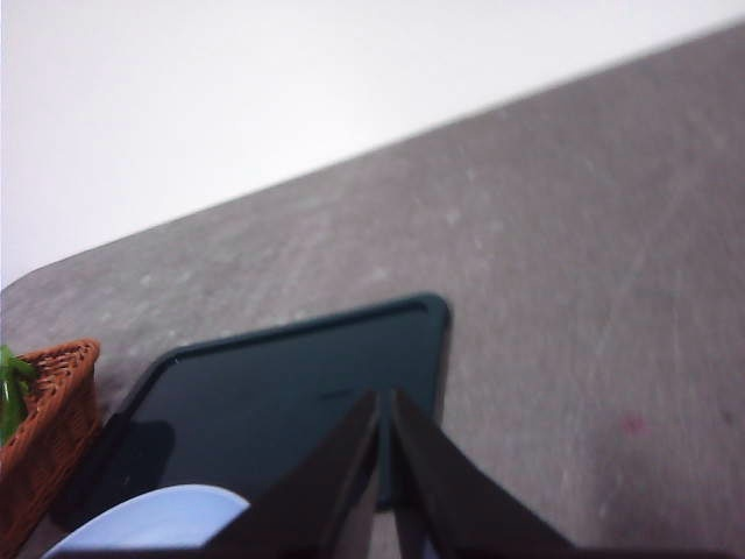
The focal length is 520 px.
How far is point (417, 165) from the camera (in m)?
0.618
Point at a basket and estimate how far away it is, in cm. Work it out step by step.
Pixel: (40, 457)
Edges: (29, 532), (70, 342)
Span in pixels = √((70 - 29)² + (532 - 342)²) = 194 px
Actual span ≈ 13.8 cm
Distance from the camera = focal length · actual span / span in pixels = 520 · 13.8 / 194 = 37.0 cm
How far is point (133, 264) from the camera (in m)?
0.746
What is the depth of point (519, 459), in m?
0.249
